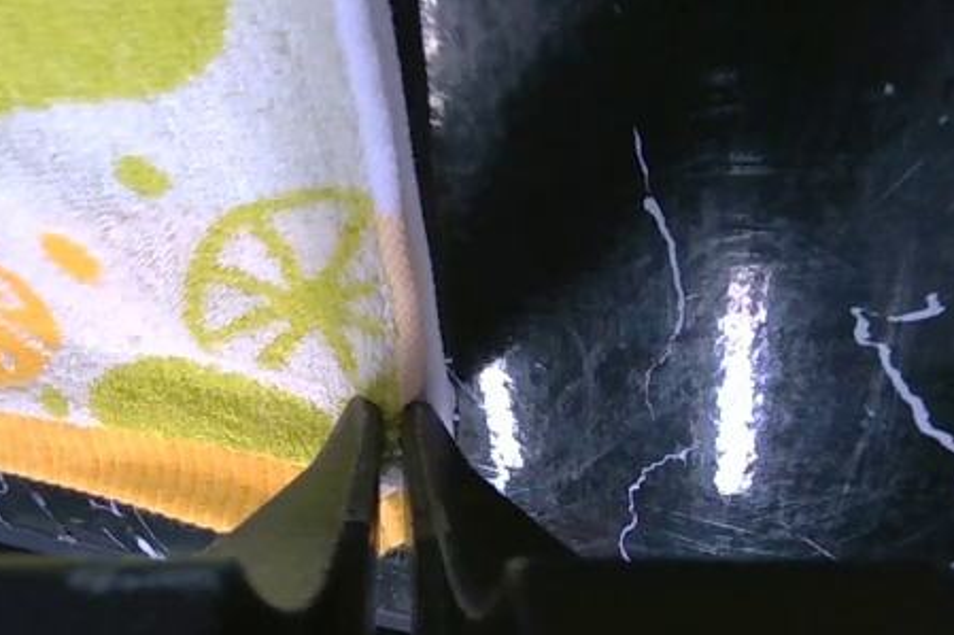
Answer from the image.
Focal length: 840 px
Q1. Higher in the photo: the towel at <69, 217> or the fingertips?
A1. The towel at <69, 217> is higher in the photo.

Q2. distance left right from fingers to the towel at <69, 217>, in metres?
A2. Something like 0.055 meters left.

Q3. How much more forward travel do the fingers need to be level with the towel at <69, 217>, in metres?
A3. That'd be 0.022 meters.

